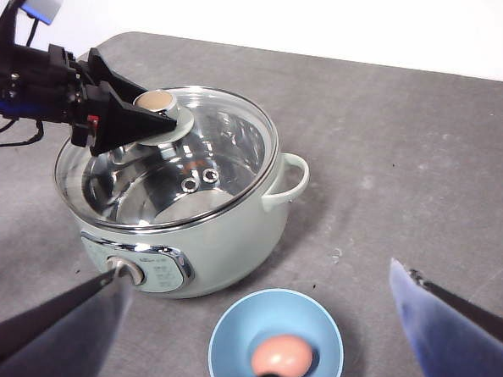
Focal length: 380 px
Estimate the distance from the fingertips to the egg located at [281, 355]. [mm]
252 mm.
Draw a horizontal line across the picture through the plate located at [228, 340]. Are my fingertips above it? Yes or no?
Yes.
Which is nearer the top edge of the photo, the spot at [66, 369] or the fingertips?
The fingertips.
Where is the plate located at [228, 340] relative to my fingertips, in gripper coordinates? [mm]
Left 34 mm, down 186 mm, forward 181 mm.
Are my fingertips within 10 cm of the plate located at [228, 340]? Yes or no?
No.
